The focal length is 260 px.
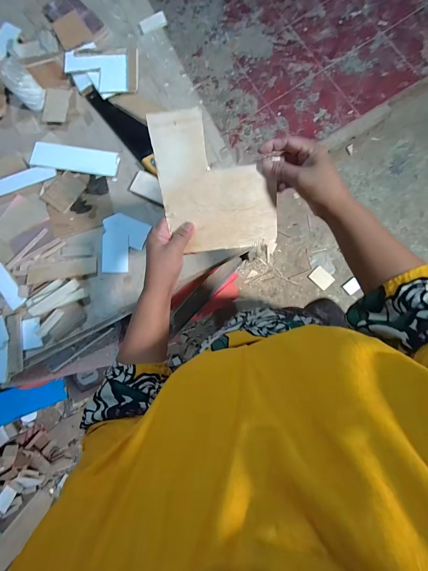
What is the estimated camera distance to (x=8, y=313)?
0.637 m

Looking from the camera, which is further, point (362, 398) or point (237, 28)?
point (237, 28)

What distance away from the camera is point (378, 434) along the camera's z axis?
0.547ft

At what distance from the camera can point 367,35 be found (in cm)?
117.2

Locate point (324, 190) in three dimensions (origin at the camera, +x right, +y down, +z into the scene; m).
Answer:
(0.142, -0.121, 0.339)

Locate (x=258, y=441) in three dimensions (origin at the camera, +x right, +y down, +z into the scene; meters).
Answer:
(0.032, 0.111, 0.189)

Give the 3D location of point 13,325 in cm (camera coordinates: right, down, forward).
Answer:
(-48.3, 9.7, 63.8)

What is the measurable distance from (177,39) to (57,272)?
1420 millimetres

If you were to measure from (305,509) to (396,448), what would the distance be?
0.065 meters

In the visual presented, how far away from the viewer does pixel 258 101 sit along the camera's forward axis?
1.239 m

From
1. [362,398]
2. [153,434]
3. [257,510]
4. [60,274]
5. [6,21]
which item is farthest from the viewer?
[6,21]

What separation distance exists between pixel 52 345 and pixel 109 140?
0.530m

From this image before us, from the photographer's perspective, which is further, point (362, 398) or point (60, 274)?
point (60, 274)

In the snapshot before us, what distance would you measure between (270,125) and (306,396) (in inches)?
51.96

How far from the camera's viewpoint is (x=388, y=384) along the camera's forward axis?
0.209 metres

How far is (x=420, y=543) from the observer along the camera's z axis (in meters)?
0.126

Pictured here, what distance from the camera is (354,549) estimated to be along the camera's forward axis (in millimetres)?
128

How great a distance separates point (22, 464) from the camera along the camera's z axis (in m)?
1.210

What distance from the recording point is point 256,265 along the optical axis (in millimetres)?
1295

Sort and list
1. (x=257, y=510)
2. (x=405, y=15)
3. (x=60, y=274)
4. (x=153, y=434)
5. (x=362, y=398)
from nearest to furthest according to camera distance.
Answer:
(x=257, y=510) < (x=362, y=398) < (x=153, y=434) < (x=60, y=274) < (x=405, y=15)

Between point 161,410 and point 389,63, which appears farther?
point 389,63

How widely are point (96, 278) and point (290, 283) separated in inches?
35.65

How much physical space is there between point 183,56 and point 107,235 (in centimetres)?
123.9
